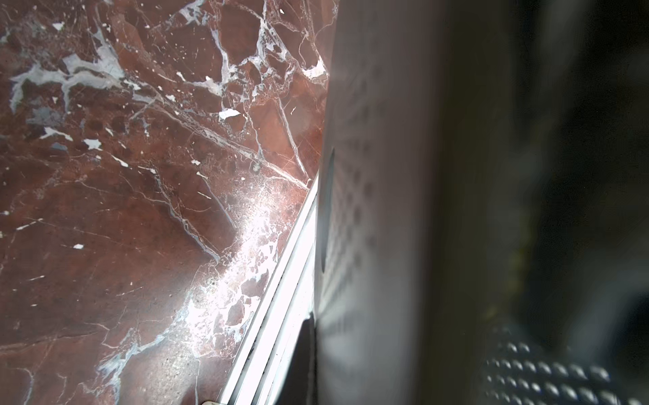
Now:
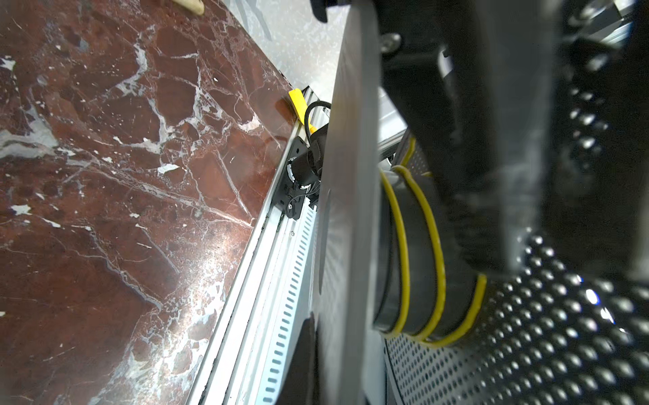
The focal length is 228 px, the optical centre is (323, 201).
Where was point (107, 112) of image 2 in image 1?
[171, 43]
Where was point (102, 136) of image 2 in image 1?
[165, 70]
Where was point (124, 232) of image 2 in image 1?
[186, 179]
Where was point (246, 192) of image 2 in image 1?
[304, 149]
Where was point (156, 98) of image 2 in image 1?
[220, 29]
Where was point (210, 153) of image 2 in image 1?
[271, 100]
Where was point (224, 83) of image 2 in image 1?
[290, 16]
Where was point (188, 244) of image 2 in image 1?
[245, 199]
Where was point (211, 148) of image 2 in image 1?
[273, 95]
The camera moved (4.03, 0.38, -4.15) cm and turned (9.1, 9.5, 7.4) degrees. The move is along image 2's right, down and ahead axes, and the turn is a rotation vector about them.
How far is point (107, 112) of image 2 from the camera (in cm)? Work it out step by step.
Match in image 1: (171, 43)
Lens distortion: small, but non-square pixels can throw off triangulation
Depth ~ 28.0 cm
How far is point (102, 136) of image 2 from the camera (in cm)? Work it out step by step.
Match in image 1: (165, 70)
Lens distortion: small, but non-square pixels can throw off triangulation
Depth ~ 26.9 cm
